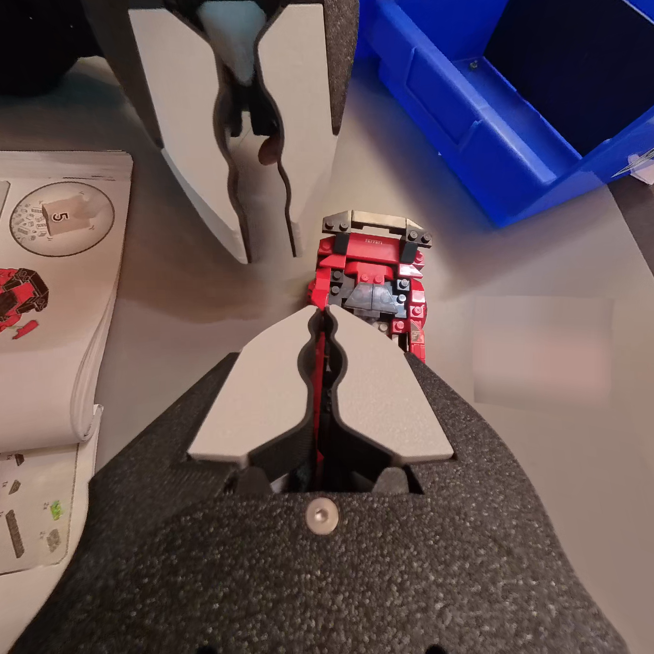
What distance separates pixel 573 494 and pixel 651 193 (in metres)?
0.29

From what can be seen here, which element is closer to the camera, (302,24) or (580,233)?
(302,24)

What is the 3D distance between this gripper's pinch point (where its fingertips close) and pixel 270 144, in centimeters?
10.5

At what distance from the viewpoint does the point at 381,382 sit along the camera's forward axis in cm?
8.4

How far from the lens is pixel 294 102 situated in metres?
0.11

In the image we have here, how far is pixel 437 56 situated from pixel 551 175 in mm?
114

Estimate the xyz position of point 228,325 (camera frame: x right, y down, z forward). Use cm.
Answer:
(-6.1, -0.1, 17.0)

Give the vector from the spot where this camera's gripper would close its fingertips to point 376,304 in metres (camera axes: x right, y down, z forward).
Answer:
(0.029, -0.004, 0.009)

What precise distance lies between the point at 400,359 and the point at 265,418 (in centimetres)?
4.8

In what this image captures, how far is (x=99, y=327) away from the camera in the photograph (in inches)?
5.89

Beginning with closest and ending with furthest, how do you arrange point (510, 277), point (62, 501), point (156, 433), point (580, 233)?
point (156, 433) → point (62, 501) → point (510, 277) → point (580, 233)

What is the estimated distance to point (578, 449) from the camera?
173 millimetres

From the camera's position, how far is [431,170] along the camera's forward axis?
235mm

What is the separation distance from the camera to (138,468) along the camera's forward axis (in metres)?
0.06

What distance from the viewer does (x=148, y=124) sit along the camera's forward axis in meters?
0.11

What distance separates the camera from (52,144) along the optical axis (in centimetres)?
19.5

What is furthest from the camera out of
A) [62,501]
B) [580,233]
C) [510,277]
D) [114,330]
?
[580,233]

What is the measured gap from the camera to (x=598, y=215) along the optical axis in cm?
24.3

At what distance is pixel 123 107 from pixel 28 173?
85 millimetres

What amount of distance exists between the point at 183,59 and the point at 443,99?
0.563 feet

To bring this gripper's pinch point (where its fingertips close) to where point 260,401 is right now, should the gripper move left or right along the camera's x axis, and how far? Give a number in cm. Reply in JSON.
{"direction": "left", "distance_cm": 1.7}

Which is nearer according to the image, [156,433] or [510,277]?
[156,433]

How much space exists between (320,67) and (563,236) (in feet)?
0.77

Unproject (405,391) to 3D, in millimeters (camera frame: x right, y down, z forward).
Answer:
(23, 19, 81)

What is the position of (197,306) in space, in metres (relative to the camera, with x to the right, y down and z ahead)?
(-0.081, -0.013, 0.171)

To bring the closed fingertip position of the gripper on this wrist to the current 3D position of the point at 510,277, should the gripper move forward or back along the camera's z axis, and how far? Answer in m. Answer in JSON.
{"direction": "forward", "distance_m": 0.065}

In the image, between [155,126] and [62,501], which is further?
[62,501]
